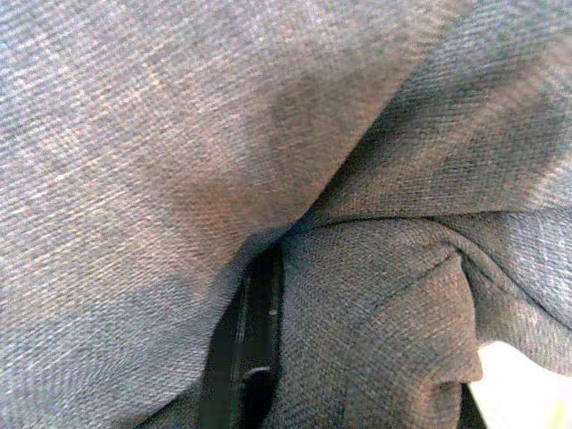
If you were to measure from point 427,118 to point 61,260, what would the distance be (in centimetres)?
6.7

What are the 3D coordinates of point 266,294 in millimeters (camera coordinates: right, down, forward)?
(-4, 17, 71)

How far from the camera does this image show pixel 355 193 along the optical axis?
0.07 meters

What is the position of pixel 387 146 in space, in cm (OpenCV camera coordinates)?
(1.9, -1.2, 6.7)

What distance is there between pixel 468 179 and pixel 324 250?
3.0cm

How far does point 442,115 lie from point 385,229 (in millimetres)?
23

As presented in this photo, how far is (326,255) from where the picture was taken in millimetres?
71

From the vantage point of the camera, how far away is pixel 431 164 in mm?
66

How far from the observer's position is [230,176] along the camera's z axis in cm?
6.2

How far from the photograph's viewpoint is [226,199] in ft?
0.21

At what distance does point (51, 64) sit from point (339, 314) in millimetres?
60

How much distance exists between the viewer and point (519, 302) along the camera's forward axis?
77 mm

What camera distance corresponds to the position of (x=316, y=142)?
0.204ft

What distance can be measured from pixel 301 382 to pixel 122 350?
38 mm

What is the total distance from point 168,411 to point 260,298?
4.0 centimetres

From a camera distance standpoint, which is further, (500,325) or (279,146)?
(500,325)

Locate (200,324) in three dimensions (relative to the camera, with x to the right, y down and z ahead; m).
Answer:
(-0.019, 0.025, 0.080)

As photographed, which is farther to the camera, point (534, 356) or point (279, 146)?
point (534, 356)

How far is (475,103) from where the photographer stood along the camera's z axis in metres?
0.06

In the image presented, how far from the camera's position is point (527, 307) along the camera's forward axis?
3.04 inches
